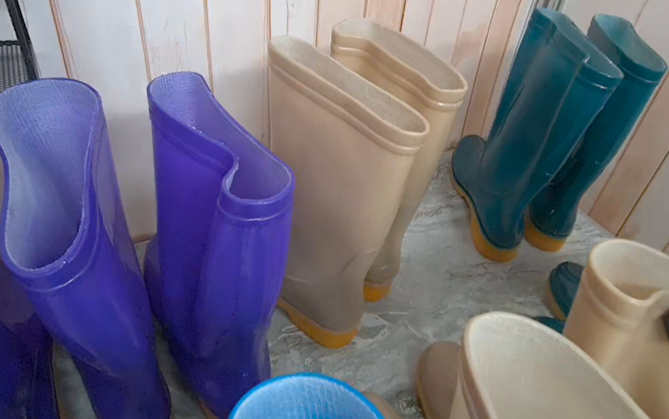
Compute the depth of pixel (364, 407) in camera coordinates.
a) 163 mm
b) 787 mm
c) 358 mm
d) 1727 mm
a
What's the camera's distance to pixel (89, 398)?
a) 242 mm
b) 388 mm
b
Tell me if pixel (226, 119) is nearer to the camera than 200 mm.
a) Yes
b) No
b
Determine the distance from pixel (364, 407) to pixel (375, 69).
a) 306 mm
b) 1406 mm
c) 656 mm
a
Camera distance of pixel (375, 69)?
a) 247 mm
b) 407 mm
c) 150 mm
b
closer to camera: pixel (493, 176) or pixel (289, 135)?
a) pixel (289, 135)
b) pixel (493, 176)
a
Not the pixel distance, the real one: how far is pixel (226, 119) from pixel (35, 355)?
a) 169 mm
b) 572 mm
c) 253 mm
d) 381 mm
c
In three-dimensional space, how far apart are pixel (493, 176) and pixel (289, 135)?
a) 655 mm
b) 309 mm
b
